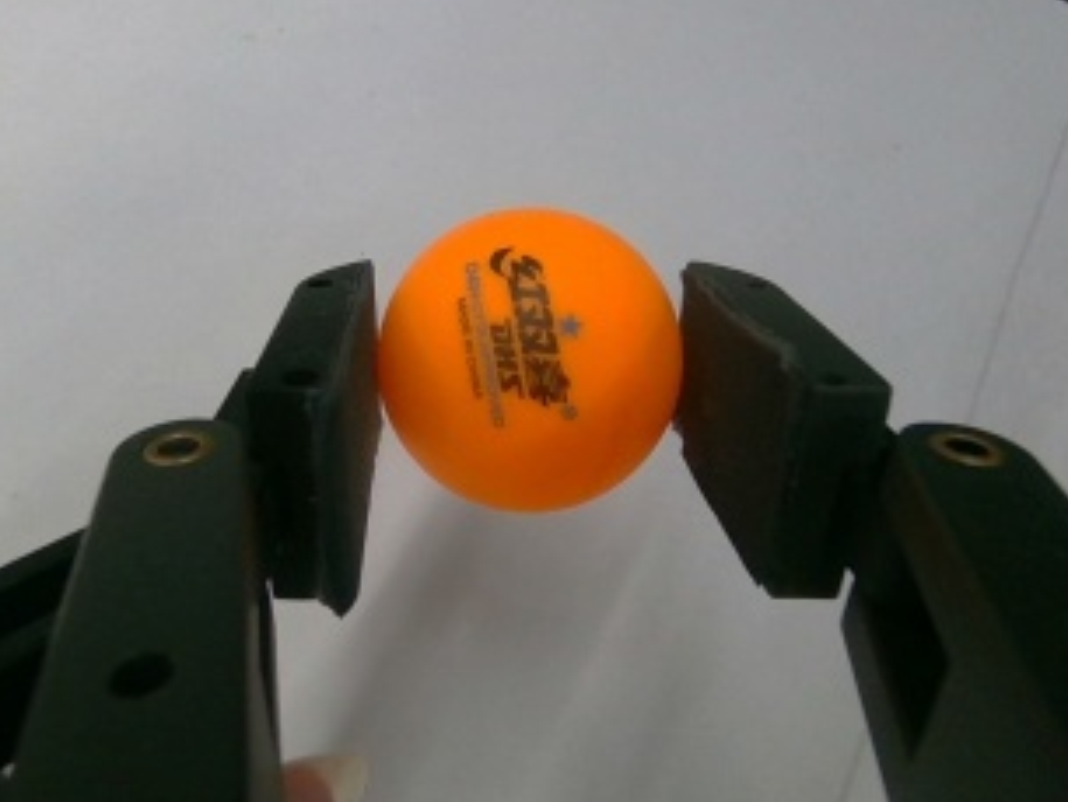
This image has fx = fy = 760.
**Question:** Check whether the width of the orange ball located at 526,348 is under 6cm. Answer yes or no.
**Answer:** yes

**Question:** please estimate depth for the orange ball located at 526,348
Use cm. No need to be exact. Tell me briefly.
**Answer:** From where the picture was taken, the orange ball located at 526,348 is about 9cm away.

